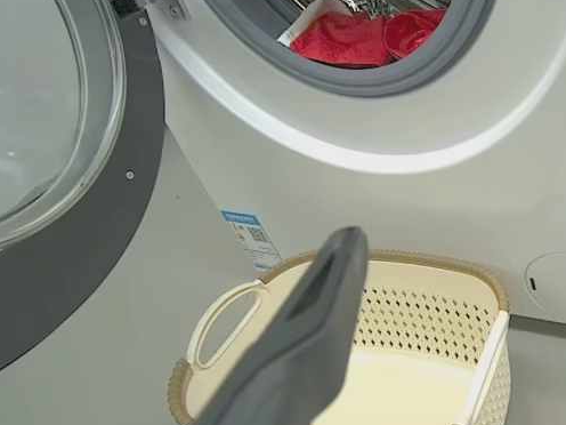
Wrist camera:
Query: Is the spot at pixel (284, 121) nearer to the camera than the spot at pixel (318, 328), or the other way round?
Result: The spot at pixel (318, 328)
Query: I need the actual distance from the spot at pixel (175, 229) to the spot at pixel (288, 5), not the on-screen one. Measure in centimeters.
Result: 57.1cm
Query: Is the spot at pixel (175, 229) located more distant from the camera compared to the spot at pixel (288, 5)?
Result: Yes
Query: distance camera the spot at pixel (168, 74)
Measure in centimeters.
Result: 64.2cm
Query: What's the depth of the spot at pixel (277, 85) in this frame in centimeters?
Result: 57.6cm
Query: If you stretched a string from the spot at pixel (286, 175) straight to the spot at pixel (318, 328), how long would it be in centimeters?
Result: 55.3cm
